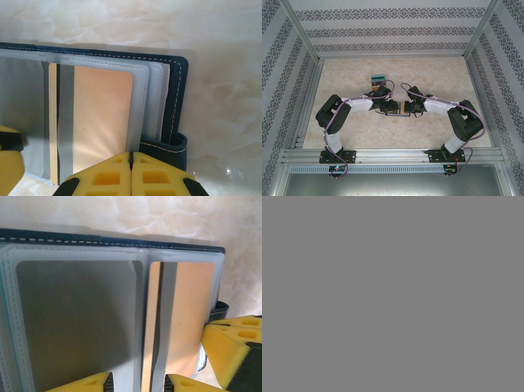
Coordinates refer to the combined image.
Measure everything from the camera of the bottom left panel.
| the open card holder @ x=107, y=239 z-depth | 89 mm |
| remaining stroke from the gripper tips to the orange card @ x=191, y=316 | 44 mm |
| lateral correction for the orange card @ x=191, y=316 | right |
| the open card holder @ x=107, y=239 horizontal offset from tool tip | 15 mm left |
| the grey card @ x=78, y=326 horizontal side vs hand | left |
